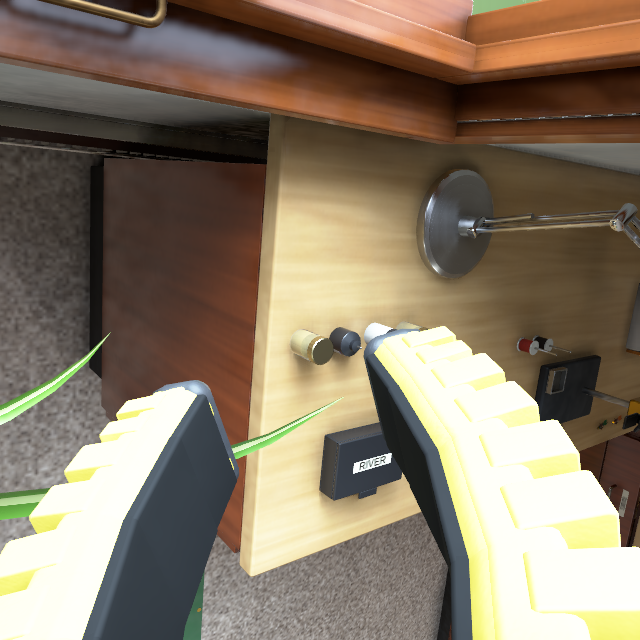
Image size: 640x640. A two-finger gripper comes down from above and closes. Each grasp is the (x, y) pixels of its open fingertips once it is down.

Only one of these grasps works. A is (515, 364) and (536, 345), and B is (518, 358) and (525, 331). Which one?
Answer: B

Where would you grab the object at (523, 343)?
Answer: [[520, 356], [527, 333]]

